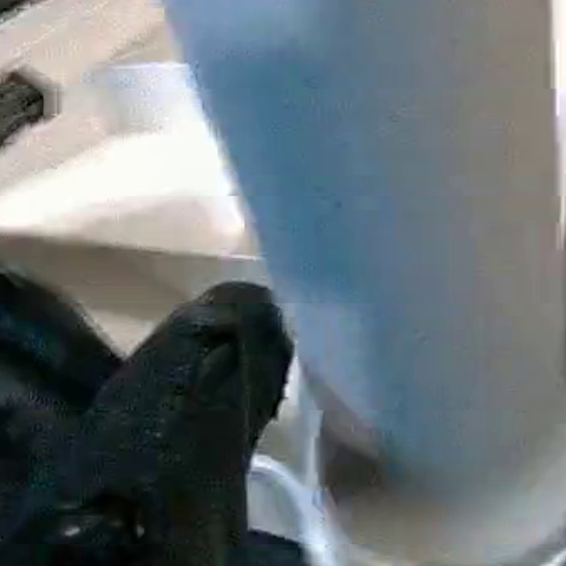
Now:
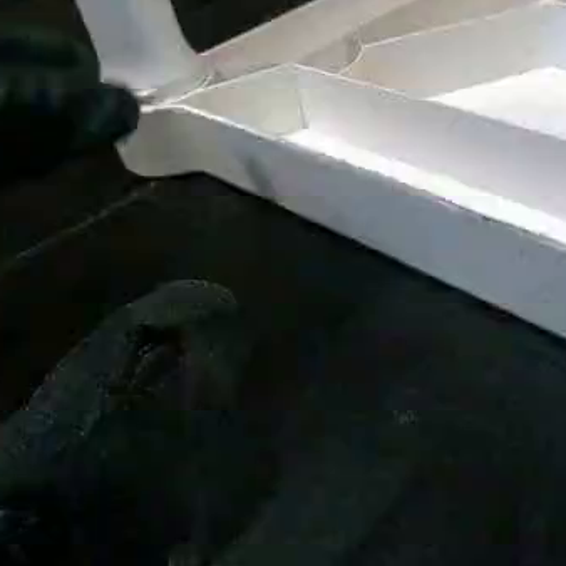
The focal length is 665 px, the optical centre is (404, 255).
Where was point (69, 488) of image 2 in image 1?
on the gripper
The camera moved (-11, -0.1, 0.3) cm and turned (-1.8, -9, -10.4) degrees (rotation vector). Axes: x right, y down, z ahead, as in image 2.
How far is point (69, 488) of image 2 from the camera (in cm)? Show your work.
Match in image 1: it moves with the camera, so can't triangulate
Estimated depth ≈ 6.2 cm
